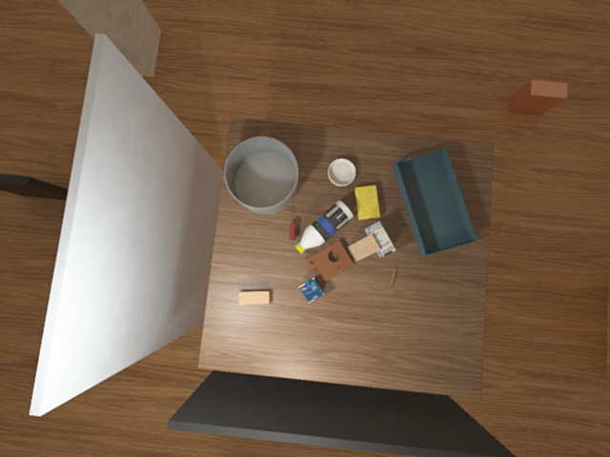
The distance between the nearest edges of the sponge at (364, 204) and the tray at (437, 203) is 0.07 m.
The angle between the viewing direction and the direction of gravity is 6°.
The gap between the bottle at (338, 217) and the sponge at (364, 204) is 0.02 m.
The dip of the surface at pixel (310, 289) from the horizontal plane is 44°.
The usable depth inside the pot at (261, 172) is 0.11 m.
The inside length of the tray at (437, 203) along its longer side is 0.28 m.
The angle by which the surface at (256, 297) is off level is 0°.
